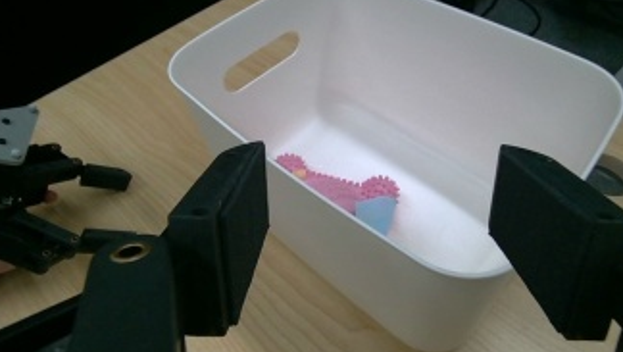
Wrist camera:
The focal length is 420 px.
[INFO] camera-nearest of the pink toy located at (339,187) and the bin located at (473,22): bin
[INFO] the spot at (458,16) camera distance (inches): 12
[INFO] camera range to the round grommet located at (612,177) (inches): 14
